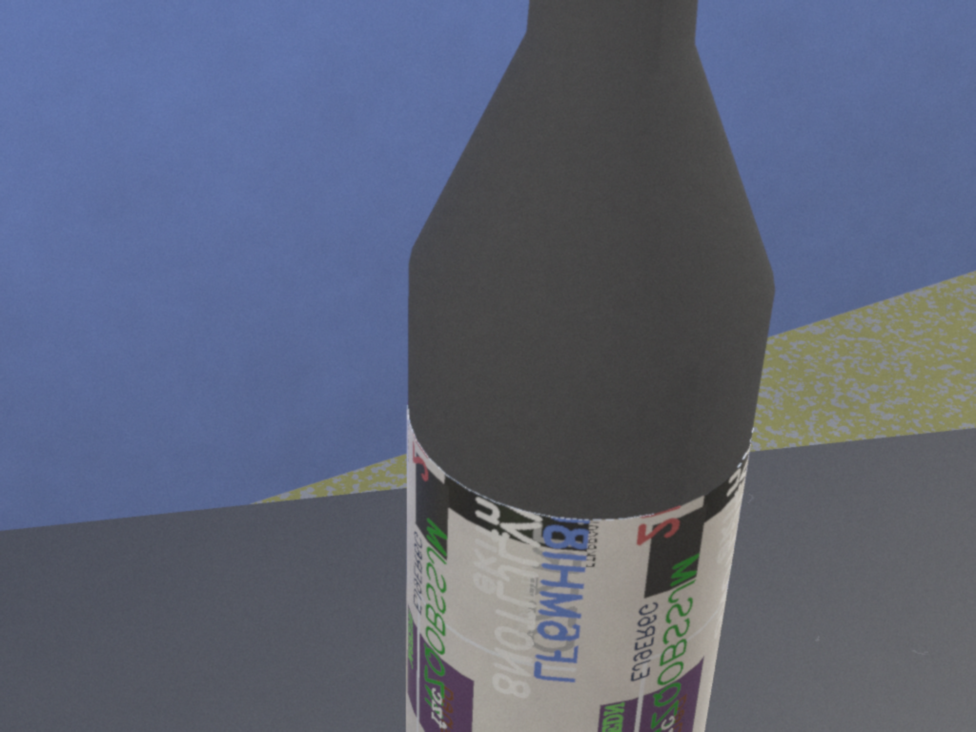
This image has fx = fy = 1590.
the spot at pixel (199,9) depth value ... 29.6 inches
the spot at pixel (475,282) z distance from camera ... 12.0 inches
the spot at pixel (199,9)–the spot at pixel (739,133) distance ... 14.5 inches
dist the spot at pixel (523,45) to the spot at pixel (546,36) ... 0.4 inches
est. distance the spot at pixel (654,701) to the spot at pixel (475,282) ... 4.4 inches
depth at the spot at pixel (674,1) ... 11.2 inches
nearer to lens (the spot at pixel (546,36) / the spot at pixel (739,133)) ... The spot at pixel (546,36)
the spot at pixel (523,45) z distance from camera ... 11.8 inches
